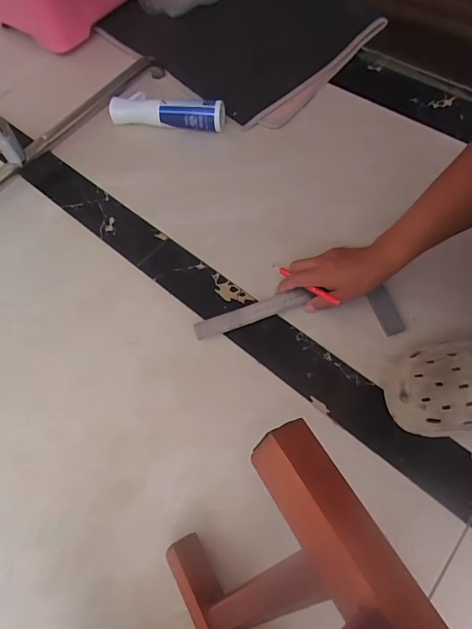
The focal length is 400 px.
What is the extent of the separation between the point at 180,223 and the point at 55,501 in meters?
0.475

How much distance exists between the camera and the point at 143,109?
0.794 meters

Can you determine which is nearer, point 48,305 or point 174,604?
point 174,604

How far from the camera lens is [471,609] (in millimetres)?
472

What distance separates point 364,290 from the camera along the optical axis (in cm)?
58.8

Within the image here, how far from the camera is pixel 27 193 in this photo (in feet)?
2.450

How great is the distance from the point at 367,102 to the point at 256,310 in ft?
1.764

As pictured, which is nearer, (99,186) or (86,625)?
(86,625)

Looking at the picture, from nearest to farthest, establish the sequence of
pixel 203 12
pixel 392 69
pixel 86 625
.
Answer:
pixel 86 625 < pixel 392 69 < pixel 203 12

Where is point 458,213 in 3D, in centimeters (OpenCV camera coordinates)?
(27.5, -12.6, 50.2)

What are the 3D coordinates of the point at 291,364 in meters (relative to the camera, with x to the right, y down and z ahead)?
(0.082, 0.075, 0.611)

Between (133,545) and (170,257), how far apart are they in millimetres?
430

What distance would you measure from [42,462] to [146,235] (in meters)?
0.398

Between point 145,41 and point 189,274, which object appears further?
point 145,41

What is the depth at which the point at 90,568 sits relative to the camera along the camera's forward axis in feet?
1.713

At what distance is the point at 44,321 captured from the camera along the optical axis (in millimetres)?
645

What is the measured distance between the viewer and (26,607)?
501 millimetres

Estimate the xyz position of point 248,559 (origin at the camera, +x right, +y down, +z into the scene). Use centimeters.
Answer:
(1.4, 29.1, 49.3)

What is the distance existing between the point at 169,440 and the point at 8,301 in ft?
1.170

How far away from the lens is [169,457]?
22.12 inches

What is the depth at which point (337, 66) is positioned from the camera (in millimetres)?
890

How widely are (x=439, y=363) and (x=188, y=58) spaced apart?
1.170m

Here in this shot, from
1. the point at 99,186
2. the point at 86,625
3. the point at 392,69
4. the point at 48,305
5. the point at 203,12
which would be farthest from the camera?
the point at 203,12
